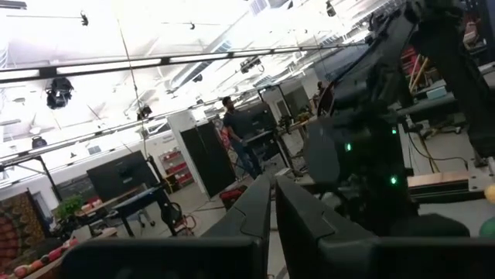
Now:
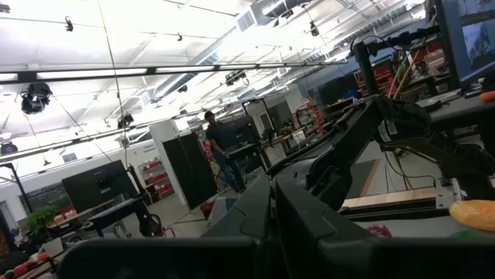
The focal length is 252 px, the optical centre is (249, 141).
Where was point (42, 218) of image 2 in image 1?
[71, 207]
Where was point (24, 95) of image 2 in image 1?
[48, 91]
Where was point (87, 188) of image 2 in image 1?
[110, 179]
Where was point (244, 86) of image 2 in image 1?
[259, 73]
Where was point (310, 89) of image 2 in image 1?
[327, 73]
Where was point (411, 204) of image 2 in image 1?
[440, 187]
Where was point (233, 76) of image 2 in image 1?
[247, 63]
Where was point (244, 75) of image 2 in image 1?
[258, 62]
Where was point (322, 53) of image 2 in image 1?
[340, 34]
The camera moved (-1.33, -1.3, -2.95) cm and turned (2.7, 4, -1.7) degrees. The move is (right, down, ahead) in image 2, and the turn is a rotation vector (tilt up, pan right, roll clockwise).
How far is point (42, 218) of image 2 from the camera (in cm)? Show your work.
Same point in image 1: (71, 207)
Lens distortion: small
Without the rotation = (71, 207) rotated by (-2.7, -4, 1.7) degrees = (38, 218)
Disparity in x = 38 − 42 = -4 px, too small to triangulate
Depth ≈ 241.3 cm
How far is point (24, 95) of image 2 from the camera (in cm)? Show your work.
Same point in image 1: (48, 91)
Lens distortion: small
Without the rotation = (48, 91) rotated by (-2.7, -4, 1.7) degrees = (21, 94)
Disparity in x = 21 − 24 = -3 px, too small to triangulate
Depth ≈ 346.8 cm
